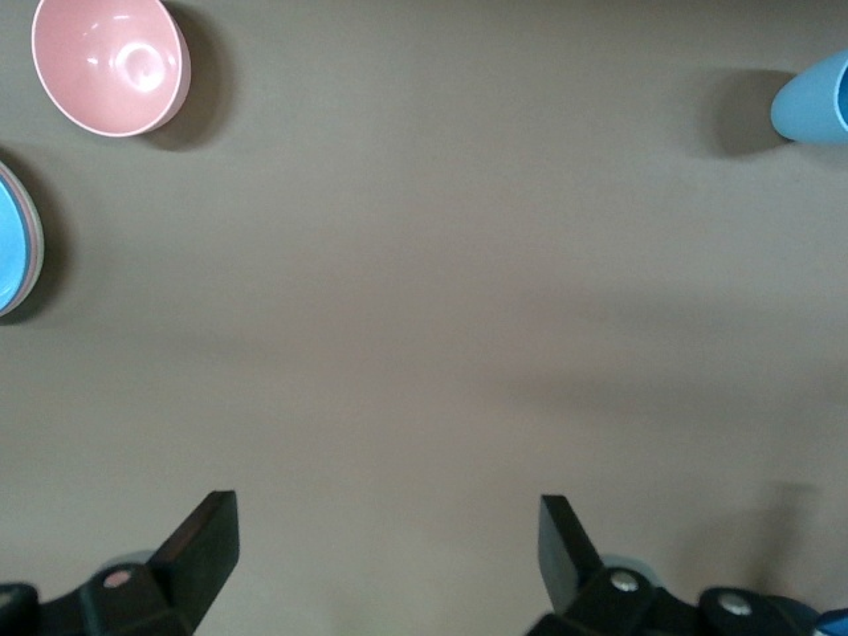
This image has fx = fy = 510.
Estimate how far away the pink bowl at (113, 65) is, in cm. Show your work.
Real size ≈ 13.8 cm
Edge pixels: (36, 68), (190, 68)
Size in the image = 190 - 36 = 154 px
Distance = focal length · real size / size in the image = 510 · 13.8 / 154 = 45.7 cm
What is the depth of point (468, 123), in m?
0.491
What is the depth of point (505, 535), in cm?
59.5
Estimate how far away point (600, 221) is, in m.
0.504
